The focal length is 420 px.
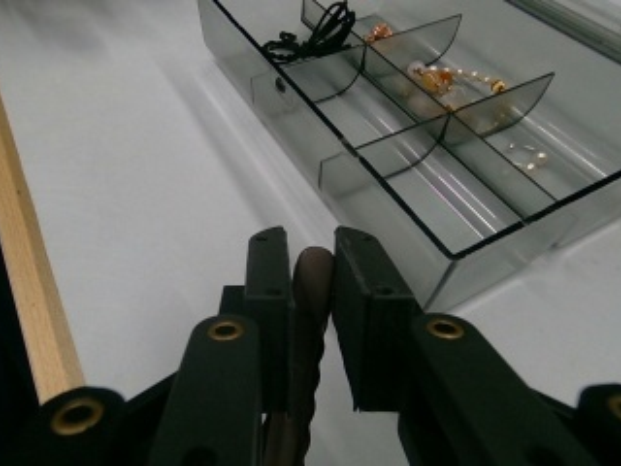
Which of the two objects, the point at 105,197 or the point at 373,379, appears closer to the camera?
the point at 373,379

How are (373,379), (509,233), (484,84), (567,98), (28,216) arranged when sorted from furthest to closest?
(484,84) → (567,98) → (28,216) → (509,233) → (373,379)

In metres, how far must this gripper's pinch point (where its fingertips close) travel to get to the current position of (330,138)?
0.045

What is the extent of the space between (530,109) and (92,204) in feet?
0.661

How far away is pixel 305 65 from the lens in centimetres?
19.0

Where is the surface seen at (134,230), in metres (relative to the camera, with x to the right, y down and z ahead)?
(-0.069, -0.001, 0.161)

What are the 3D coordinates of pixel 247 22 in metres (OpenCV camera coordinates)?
(-0.034, -0.114, 0.225)

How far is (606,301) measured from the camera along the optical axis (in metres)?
0.156

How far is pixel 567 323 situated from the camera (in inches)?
5.92

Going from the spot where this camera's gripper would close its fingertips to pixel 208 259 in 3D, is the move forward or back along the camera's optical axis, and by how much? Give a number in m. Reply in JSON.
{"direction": "forward", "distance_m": 0.043}

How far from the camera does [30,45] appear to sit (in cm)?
23.3

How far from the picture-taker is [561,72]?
0.624ft

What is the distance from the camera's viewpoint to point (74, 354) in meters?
0.131

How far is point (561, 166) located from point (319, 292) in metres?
0.149

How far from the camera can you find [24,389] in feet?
0.616

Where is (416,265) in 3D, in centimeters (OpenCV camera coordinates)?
(3.0, 0.9, 12.4)

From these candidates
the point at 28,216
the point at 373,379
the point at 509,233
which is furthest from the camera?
the point at 28,216

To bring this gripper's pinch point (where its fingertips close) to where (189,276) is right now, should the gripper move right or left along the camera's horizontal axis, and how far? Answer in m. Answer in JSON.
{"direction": "left", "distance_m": 0.043}

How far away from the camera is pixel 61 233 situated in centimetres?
15.7

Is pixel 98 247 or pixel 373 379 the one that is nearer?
pixel 373 379

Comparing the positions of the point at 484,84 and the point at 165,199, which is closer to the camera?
the point at 165,199

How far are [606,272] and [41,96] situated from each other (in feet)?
0.871

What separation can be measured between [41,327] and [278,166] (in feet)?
0.365

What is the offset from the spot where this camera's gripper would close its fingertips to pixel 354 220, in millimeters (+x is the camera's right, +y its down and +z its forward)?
(16, -11, 40)

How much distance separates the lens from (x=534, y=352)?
14.3 cm

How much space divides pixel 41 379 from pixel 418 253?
0.401ft

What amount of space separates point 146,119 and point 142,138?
1.4 centimetres
